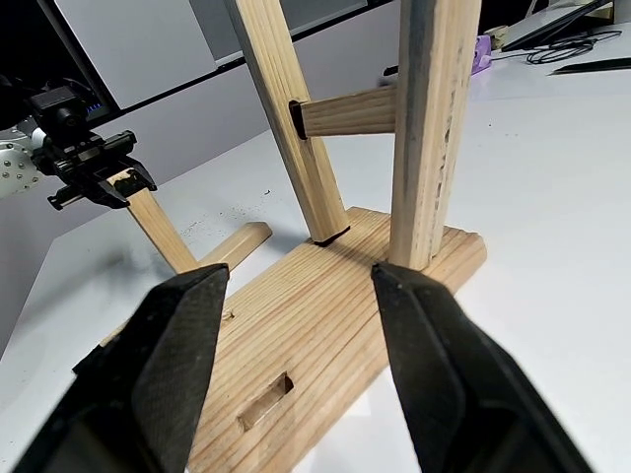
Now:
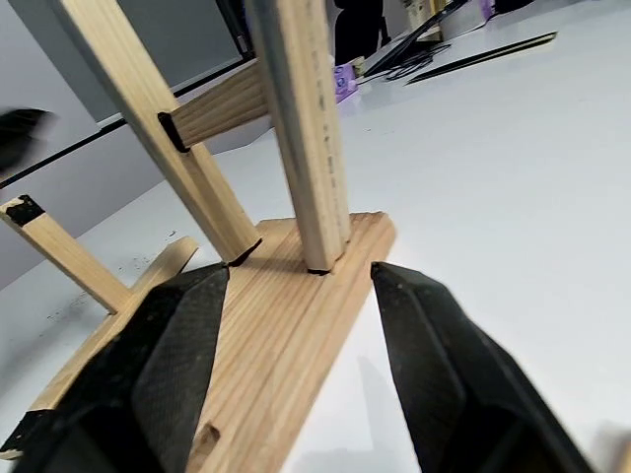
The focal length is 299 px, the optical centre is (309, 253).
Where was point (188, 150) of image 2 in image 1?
[308, 138]
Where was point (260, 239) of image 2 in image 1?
[349, 227]
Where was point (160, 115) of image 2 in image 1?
[291, 104]
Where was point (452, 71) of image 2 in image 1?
[611, 70]
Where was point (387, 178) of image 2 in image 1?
[493, 191]
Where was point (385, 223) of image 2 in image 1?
[477, 246]
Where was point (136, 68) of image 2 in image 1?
[281, 57]
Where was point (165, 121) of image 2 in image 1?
[294, 110]
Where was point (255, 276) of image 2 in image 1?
[339, 262]
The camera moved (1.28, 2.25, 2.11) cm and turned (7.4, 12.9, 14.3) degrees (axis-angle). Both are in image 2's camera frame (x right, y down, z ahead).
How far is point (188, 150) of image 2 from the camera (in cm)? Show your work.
In image 1: (308, 138)
Lens distortion: small
With the camera's turn undone = (308, 138) rotated by (-7.4, -12.9, -14.3) degrees = (218, 189)
Shift in y = 189 − 150 = 39 px
Pixels from centre = 189 − 253 = -64 px
Depth = (focal length × move down − pixels from centre × move ahead) / shift = (299 × 2.25 − (-64) × 2.11) / 39 = (672.75 − (-135.04)) / 39 = 807.79 / 39 = 20.7 cm
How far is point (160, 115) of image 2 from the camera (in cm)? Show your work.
In image 1: (291, 104)
Lens distortion: small
With the camera's turn undone = (291, 104) rotated by (-7.4, -12.9, -14.3) degrees = (193, 160)
Shift in y = 160 − 115 = 45 px
Pixels from centre = 160 − 253 = -93 px
Depth = (focal length × move down − pixels from centre × move ahead) / shift = (299 × 2.25 − (-93) × 2.11) / 45 = (672.75 − (-196.23)) / 45 = 868.98 / 45 = 19.3 cm
